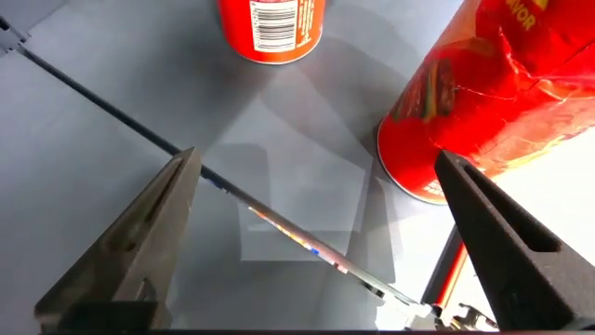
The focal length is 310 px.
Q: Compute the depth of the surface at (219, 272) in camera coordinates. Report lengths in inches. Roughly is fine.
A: ~6 inches.
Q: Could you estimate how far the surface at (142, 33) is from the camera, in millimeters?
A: ~206 millimeters.
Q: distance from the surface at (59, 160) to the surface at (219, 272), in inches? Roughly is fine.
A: ~4 inches.
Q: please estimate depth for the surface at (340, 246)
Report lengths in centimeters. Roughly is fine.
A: ~16 centimeters.
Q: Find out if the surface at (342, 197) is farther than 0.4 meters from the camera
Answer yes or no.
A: No.
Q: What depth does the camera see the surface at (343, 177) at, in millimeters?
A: ~172 millimeters.
